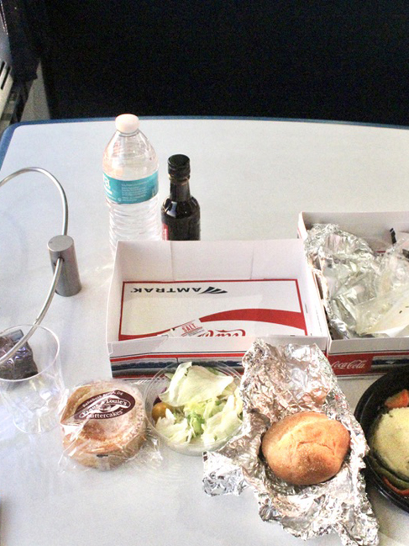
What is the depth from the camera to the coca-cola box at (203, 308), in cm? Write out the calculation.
Edges: (106, 318), (321, 310)
Real size across the line of sight ~ 35.8 cm
Apparent size = sqrt((321 - 106)**2 + (318 - 310)**2) = 215 px
Focal length ~ 650 px
Distance from the camera = focal length * real size / apparent size = 650 * 35.8 / 215 = 108.2 cm
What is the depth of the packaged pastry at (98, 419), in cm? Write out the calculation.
Edges: (103, 380), (103, 470)
Real size across the line of sight ~ 12.1 cm
Apparent size = 470 - 380 = 90 px
Distance from the camera = focal length * real size / apparent size = 650 * 12.1 / 90 = 87.4 cm
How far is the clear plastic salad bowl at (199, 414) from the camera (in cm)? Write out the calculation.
Edges: (146, 403), (242, 403)
Real size across the line of sight ~ 13.2 cm
Apparent size = 242 - 146 = 96 px
Distance from the camera = focal length * real size / apparent size = 650 * 13.2 / 96 = 89.4 cm
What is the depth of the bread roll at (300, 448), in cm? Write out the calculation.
Edges: (260, 447), (350, 447)
Real size across the line of sight ~ 11.5 cm
Apparent size = 350 - 260 = 90 px
Distance from the camera = focal length * real size / apparent size = 650 * 11.5 / 90 = 83.1 cm
